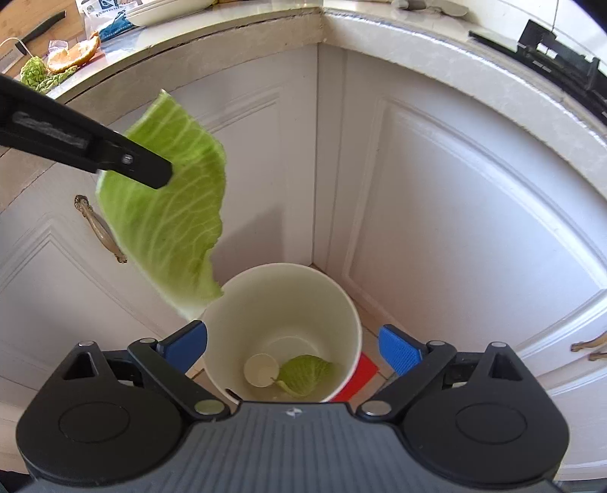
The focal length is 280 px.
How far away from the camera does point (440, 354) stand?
0.079 metres

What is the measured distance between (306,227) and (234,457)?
2.262ft

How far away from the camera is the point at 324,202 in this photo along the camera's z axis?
0.638 metres

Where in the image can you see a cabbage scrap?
[38, 74]

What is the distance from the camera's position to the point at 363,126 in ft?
1.335

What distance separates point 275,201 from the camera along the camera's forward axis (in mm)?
555

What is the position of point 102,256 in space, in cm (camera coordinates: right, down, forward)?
(-27.1, -0.7, 33.3)

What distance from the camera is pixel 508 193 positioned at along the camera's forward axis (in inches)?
10.74

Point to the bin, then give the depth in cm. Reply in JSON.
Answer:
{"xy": [235, 303], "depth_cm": 48.7}

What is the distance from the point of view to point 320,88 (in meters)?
0.416

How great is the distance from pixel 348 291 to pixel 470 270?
17.60 inches

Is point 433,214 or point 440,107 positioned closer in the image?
point 440,107

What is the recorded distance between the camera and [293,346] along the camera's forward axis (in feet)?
1.953

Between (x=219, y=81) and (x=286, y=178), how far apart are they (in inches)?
10.11

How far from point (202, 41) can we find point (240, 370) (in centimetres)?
55.5

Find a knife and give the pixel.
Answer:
(41, 27)

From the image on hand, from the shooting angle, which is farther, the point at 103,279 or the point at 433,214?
the point at 433,214

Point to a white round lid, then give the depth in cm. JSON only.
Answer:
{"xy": [261, 370], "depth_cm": 55.2}

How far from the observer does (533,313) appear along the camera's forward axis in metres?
0.322

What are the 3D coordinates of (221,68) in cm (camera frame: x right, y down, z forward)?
(-7.5, -19.8, 23.4)

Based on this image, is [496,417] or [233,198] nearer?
[496,417]

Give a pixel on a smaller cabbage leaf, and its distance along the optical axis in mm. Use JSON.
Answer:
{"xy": [305, 375], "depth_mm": 555}
